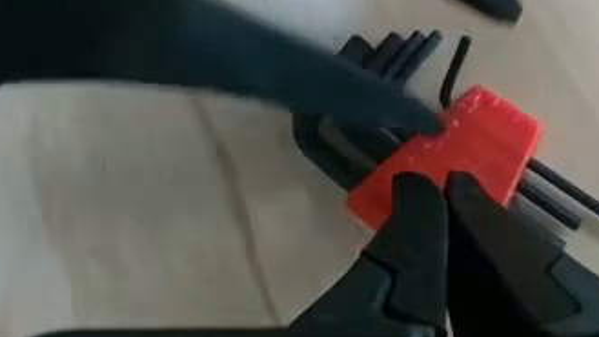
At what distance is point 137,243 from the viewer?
138 millimetres

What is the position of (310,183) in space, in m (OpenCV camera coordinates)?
(0.003, 0.003, 0.126)

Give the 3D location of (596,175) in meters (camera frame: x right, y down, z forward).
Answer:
(0.056, 0.002, 0.104)

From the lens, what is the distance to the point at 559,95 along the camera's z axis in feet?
0.36

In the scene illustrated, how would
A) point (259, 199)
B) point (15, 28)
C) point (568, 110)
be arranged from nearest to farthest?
1. point (15, 28)
2. point (568, 110)
3. point (259, 199)

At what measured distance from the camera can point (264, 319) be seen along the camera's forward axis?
0.406ft

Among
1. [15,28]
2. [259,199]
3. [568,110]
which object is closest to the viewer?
[15,28]

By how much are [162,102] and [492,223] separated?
0.09m

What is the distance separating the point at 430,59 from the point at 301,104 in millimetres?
39

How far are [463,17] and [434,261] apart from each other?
0.221ft

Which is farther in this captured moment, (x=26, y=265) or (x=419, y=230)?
(x=26, y=265)

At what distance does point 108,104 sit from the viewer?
0.15 m

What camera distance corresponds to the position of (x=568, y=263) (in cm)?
6.9

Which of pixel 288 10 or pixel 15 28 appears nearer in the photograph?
pixel 15 28

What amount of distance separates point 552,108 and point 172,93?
8.6 centimetres

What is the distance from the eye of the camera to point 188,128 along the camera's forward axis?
0.457 feet

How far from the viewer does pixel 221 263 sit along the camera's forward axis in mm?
130

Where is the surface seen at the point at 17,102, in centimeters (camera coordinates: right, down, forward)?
(-7.0, -1.7, 16.0)

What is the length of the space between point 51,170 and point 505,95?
4.21 inches

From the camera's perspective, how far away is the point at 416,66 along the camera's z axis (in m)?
0.12

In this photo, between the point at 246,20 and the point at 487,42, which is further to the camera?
the point at 487,42

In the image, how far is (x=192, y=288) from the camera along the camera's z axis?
131 millimetres

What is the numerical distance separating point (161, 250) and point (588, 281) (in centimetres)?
9.5
